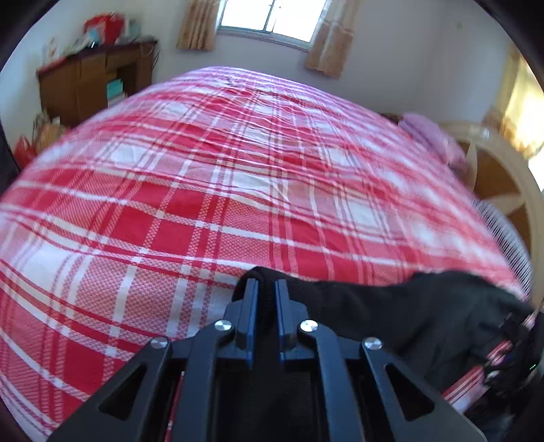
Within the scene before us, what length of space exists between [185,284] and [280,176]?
7.34 inches

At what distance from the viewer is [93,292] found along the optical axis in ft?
0.327

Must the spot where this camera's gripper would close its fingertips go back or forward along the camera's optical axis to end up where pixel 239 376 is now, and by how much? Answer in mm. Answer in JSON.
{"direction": "back", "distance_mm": 32}

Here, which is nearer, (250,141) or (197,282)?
(197,282)

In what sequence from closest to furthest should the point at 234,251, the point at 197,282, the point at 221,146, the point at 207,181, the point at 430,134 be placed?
1. the point at 197,282
2. the point at 234,251
3. the point at 207,181
4. the point at 221,146
5. the point at 430,134

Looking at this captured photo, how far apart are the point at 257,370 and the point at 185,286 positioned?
0.073m

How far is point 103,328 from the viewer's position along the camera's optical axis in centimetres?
9.2

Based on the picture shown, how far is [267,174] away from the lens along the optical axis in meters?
0.261

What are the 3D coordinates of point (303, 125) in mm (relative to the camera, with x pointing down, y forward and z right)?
(-249, 439, 89)

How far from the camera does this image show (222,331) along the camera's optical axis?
73 millimetres

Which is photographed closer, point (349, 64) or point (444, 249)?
point (444, 249)

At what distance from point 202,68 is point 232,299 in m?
1.169

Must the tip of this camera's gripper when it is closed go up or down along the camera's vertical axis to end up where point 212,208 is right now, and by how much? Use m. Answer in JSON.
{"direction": "up", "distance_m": 0.057}

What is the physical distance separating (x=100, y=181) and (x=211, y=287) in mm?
162

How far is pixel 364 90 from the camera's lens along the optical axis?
164.4 cm

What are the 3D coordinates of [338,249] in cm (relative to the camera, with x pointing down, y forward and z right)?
(1.8, 21.3, 7.8)

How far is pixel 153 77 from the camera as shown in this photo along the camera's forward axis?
1.526 metres

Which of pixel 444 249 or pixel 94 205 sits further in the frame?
pixel 444 249

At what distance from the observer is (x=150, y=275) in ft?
0.412

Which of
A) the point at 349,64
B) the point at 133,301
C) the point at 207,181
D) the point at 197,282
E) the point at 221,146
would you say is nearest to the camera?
the point at 133,301

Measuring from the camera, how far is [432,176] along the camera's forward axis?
0.585 metres

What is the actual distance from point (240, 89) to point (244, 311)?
636 millimetres

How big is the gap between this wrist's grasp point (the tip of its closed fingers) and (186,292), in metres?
0.054

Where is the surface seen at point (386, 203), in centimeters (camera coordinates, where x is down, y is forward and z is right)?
(-5.0, 31.3, 20.8)

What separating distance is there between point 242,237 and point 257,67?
2139mm

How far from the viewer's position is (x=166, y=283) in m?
0.128

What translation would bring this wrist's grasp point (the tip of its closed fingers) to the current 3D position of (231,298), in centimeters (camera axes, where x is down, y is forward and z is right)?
(1.2, 1.1, -2.4)
